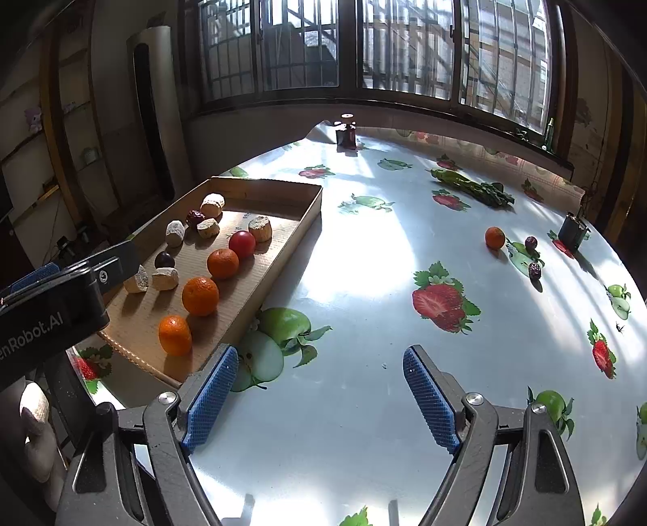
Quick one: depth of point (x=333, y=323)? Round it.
about 21 centimeters
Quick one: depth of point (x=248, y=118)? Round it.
about 138 centimeters
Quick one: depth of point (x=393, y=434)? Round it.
about 14 centimeters
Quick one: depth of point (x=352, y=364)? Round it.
about 18 centimeters
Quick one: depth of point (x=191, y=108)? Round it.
about 148 centimeters
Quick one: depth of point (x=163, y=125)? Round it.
about 127 centimeters
